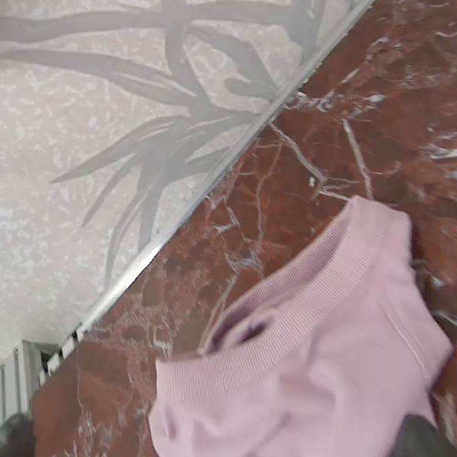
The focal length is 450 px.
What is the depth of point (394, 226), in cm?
31.4
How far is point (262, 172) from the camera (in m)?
0.461
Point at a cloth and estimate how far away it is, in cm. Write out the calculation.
Pixel: (277, 417)
Edges: (156, 386), (429, 386)
Span in pixels = 429 - 156 = 273 px
True span ~ 17.4 cm
Distance = focal length * true span / span in pixels = 450 * 17.4 / 273 = 28.7 cm
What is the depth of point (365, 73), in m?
0.430
